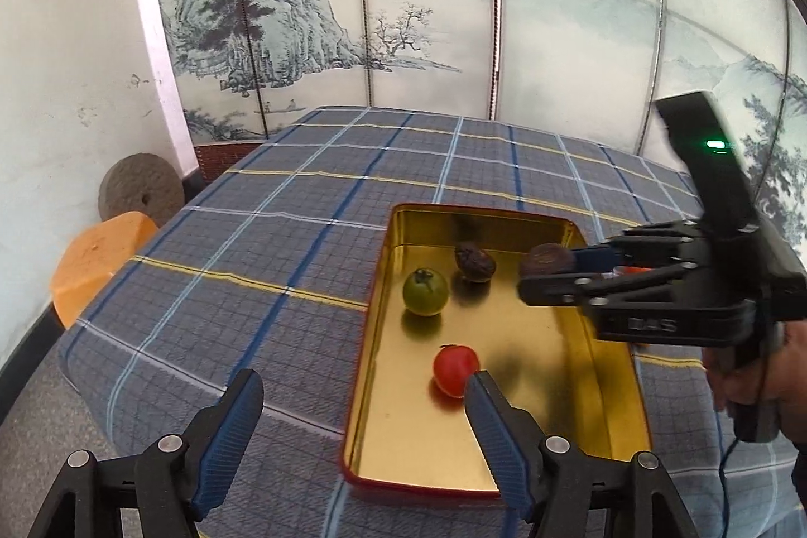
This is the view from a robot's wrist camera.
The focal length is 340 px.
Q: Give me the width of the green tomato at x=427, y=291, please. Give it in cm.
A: 3.5cm
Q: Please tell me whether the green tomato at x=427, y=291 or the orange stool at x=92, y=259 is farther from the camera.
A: the orange stool
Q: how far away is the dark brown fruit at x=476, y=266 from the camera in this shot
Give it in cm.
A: 26.8cm
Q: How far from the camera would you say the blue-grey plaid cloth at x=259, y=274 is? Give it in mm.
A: 317mm
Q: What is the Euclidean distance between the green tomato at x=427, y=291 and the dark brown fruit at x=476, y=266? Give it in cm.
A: 5.6cm
